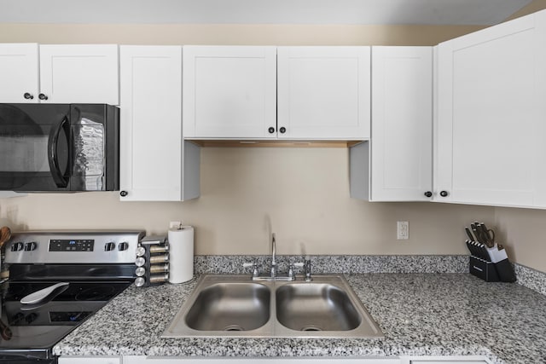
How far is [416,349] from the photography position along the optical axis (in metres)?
1.03

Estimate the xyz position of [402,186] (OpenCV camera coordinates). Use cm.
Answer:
(69, 2, 150)

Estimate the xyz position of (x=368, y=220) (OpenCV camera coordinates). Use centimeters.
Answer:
(62, 25, 181)

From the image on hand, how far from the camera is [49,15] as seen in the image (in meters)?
1.71

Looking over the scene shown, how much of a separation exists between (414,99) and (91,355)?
73.3 inches

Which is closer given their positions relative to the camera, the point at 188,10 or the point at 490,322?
the point at 490,322

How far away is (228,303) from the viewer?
1.62 meters

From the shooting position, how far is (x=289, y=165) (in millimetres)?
1808

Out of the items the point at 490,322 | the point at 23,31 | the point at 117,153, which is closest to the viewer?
the point at 490,322

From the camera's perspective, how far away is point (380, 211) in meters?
1.82

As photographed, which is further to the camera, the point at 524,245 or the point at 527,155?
the point at 524,245

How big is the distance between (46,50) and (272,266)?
1.71 m

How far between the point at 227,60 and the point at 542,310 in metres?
1.93

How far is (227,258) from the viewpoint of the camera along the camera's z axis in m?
1.78

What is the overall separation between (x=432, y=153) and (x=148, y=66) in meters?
1.58

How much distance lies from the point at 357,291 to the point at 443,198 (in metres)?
0.67

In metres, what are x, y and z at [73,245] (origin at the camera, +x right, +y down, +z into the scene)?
(-1.19, 0.38, 1.67)

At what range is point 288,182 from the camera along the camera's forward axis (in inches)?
71.2

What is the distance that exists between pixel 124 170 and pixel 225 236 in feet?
2.33

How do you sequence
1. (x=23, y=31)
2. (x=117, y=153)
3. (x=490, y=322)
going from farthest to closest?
(x=23, y=31) → (x=117, y=153) → (x=490, y=322)

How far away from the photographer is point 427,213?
182 centimetres

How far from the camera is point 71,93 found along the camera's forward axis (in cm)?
149

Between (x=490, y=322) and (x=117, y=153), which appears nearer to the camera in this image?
(x=490, y=322)
